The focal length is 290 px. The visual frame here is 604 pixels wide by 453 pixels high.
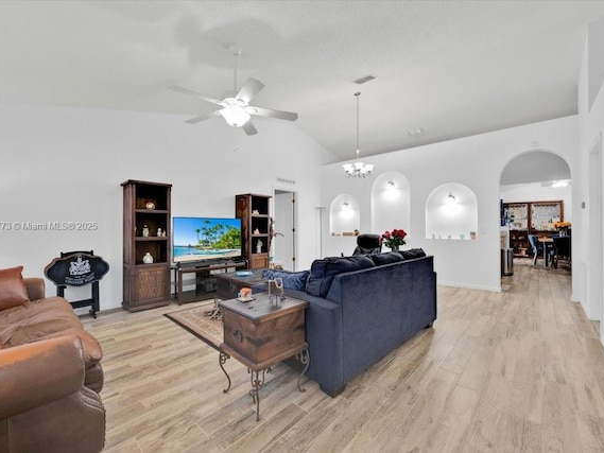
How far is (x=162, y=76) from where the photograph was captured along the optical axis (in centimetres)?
366

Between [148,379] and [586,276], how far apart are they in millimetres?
5459

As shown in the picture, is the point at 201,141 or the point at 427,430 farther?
the point at 201,141

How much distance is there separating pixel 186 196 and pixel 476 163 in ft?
18.0

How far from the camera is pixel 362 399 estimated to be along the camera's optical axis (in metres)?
2.07

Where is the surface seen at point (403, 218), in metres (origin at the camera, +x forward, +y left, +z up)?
(6.83, -2.40, 0.20)

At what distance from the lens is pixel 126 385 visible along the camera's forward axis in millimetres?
2279

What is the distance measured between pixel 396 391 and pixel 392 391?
0.10ft

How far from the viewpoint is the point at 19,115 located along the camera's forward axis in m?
3.74

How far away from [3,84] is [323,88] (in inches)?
162

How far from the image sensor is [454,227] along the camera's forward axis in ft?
19.9

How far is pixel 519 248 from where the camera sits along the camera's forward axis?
1029 centimetres

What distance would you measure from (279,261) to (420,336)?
16.0 feet

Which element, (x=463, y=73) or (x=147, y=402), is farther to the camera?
(x=463, y=73)

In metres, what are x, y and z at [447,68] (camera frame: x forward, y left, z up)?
(4.37, -2.19, 2.38)

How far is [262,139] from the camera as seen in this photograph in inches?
254

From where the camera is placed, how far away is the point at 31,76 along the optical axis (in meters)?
3.19

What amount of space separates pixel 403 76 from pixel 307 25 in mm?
2098

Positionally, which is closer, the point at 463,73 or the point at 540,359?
the point at 540,359

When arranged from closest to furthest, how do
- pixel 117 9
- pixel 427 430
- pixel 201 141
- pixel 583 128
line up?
pixel 427 430 → pixel 117 9 → pixel 583 128 → pixel 201 141

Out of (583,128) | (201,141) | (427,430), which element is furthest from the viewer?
(201,141)

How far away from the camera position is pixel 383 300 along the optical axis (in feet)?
8.49

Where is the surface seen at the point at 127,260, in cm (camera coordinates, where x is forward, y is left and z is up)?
(437, 263, -51)
